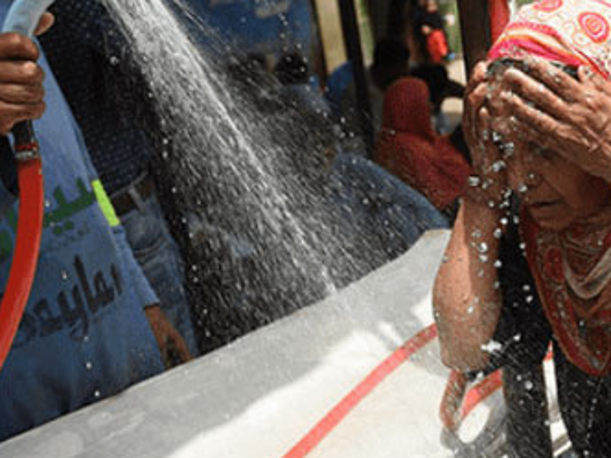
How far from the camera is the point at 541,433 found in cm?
172

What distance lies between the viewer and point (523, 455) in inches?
66.6

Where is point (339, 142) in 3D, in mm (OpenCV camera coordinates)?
(131, -331, 3678)

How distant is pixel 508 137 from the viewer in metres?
1.36

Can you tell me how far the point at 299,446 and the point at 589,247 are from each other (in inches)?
25.9

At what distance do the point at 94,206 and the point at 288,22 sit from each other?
306 cm

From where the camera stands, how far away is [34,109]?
140 cm

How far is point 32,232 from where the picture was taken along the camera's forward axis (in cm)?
141

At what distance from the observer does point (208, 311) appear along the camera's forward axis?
3052 millimetres

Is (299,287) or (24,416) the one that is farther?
(299,287)

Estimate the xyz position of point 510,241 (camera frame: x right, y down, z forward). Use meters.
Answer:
(0.34, 0.02, 1.58)

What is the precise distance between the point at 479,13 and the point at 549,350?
67cm

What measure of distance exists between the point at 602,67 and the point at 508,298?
0.50m

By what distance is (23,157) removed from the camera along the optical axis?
1405 millimetres

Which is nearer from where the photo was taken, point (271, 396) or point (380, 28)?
point (271, 396)

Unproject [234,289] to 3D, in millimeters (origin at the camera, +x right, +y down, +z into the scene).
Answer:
(-215, 187, 3046)

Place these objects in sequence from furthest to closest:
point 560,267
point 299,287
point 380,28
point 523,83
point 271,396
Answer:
point 380,28 → point 299,287 → point 271,396 → point 560,267 → point 523,83

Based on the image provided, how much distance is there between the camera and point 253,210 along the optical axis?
8.93 ft

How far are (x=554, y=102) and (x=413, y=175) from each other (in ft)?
7.54

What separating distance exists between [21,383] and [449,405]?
2.75 feet

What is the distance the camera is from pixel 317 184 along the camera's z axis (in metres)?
3.14

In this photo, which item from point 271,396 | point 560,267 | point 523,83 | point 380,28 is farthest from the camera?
point 380,28
